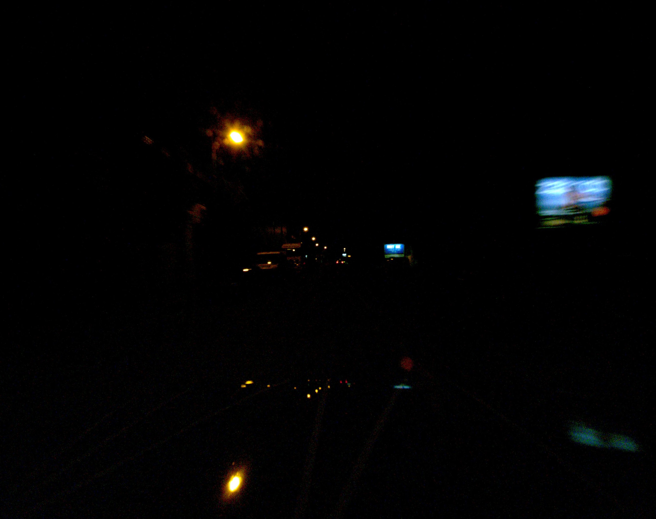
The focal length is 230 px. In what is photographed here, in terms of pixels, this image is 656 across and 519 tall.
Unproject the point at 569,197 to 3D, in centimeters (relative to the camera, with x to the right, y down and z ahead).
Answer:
(1192, -319, 1142)

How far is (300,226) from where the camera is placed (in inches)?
2271

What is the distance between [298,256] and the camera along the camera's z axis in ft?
84.7

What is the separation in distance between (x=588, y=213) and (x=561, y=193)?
1.64 meters

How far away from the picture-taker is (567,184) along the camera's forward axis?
11.4m

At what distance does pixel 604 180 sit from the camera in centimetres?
1138

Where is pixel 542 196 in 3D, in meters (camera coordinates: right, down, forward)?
(10.56, -3.23, 11.39)

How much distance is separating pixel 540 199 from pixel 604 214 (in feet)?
10.9

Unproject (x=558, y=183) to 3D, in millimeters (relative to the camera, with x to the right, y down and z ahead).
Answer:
(11358, -3887, 11430)

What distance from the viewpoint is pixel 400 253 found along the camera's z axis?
43.4 m

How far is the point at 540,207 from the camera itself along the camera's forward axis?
1140 centimetres

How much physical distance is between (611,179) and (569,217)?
2.68 metres

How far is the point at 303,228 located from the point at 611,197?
5093cm

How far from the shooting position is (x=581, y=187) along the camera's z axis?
11.4 meters

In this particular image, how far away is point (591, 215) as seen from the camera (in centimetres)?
1147

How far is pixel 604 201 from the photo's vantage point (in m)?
11.4
